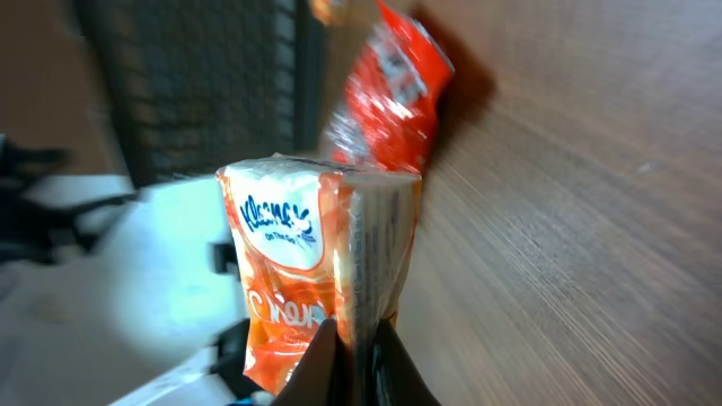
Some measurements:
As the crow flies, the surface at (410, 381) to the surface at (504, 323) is 15 centimetres.
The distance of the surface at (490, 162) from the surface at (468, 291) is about 8 centimetres.
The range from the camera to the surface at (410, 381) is 6 centimetres.
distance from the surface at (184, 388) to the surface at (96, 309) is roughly 225 centimetres
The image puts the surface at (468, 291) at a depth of 22 centimetres.
